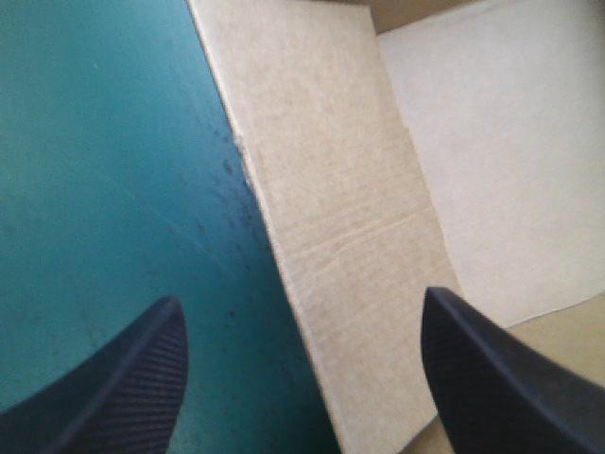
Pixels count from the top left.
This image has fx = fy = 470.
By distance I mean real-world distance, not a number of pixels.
Find the distance between point (227,210) and point (200,179).
Answer:
2.4 cm.
Camera distance of point (434,129)?
Answer:
27.3 cm.
How far is point (200,179) from me, looking through this camera?
Answer:
27.3 cm.
How far does point (227,210) lie from the point of view of this shot?
Answer:
27.2 cm.
Depth to point (217,150), please.
Answer:
27.3 cm.
How far is point (211,187) to point (517,89)?
Answer:
18.7 cm.
quick q: point (517,89) under 40 cm from the cam? Reply YES or NO.
Answer:
YES.
